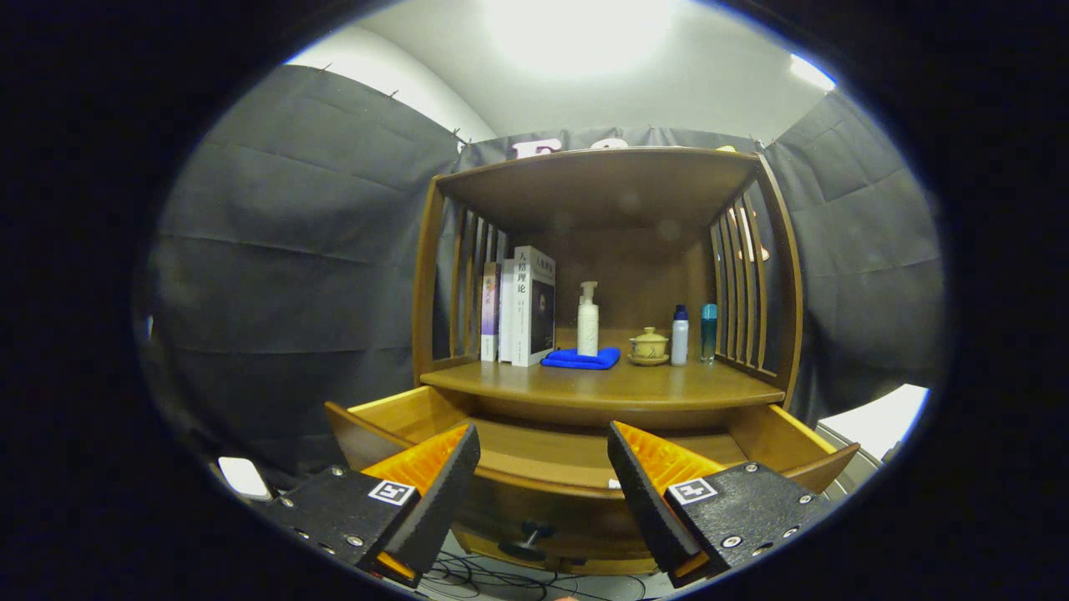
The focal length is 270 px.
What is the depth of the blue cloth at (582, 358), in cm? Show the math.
Physical span ≈ 14.9 cm
Edges: (544, 358), (619, 358)
Apparent span = 619 − 544 = 75 px
Distance = focal length × physical span / apparent span = 270 × 14.9 / 75 = 53.6 cm
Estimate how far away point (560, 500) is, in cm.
14.0
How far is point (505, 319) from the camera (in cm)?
54.9
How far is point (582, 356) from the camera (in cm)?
50.5
